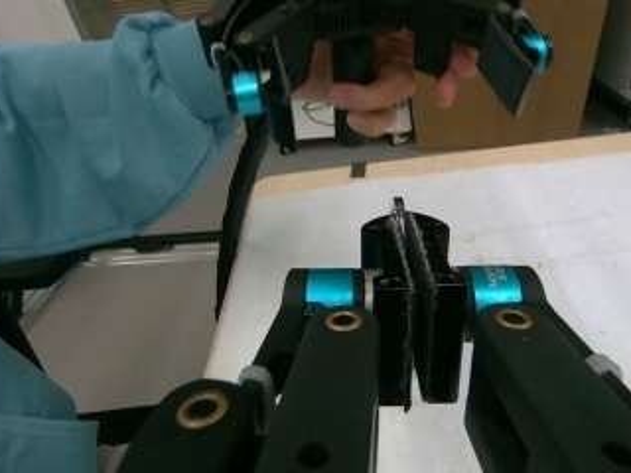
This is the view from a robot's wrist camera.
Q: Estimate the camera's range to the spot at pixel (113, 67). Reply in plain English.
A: The z-distance from the camera to the spot at pixel (113, 67) is 11.1 inches.
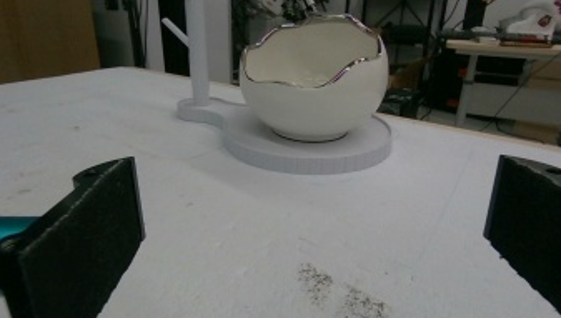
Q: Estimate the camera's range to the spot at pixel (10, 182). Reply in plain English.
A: The z-distance from the camera to the spot at pixel (10, 182) is 11.0 inches.
